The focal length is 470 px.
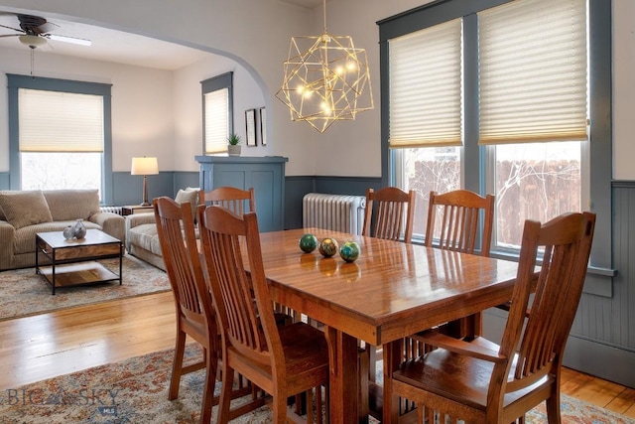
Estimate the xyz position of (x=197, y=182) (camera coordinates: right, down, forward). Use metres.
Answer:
(-1.84, -0.46, 7.21)

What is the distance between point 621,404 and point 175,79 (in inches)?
289

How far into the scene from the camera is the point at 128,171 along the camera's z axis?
7488 mm

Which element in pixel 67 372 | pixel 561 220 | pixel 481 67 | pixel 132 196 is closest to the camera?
pixel 561 220

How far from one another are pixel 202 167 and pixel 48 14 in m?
1.65

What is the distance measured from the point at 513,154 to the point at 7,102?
257 inches

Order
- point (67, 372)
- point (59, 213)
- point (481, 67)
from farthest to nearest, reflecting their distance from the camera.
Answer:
point (59, 213), point (481, 67), point (67, 372)

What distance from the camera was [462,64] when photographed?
3424mm

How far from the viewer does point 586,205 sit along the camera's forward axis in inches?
111

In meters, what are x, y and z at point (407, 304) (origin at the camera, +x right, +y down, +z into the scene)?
(0.29, 0.29, 1.50)

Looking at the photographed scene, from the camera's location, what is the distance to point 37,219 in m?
5.84

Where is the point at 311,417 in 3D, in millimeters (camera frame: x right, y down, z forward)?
(-25, 796, 1817)

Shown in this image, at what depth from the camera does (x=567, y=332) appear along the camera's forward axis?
5.34 feet

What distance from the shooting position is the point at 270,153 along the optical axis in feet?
15.3

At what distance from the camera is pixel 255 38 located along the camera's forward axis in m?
4.44

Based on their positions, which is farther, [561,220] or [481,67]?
[481,67]

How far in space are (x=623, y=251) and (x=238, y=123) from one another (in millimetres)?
4715

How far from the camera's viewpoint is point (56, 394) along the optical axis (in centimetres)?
248

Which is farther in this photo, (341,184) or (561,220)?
(341,184)

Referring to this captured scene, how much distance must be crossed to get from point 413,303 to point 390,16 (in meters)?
3.09

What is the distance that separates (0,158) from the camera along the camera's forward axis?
6.42 meters

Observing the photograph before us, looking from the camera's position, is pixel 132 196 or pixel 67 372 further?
pixel 132 196

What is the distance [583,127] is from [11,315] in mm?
4393
